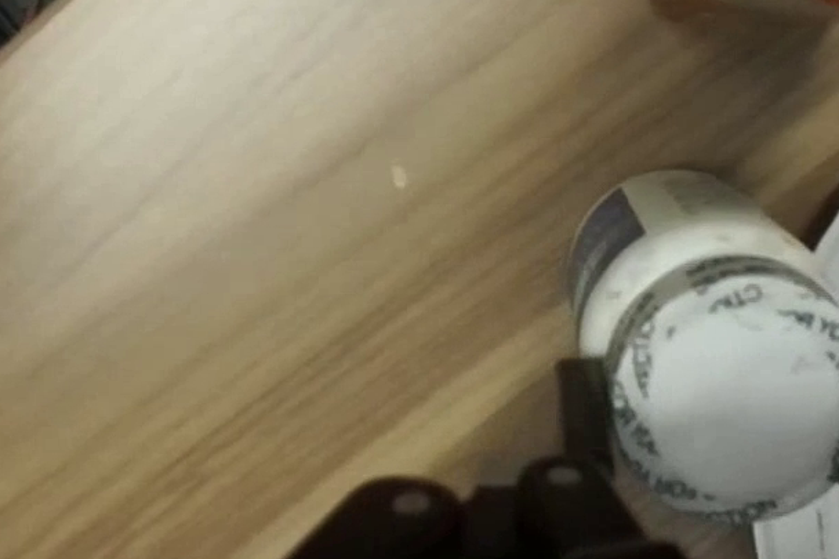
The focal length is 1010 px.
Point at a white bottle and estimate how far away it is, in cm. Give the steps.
Location: (714, 325)
Edge pixels: (613, 405), (819, 281)
Size in pixels = sqrt((819 - 613)^2 + (405 - 281)^2) = 240 px
Real size ≈ 3.5 cm
Depth = focal length * real size / size in pixels = 1010 * 3.5 / 240 = 14.7 cm
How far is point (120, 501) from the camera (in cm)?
24.1
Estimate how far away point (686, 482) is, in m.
0.149
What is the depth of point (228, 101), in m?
0.219
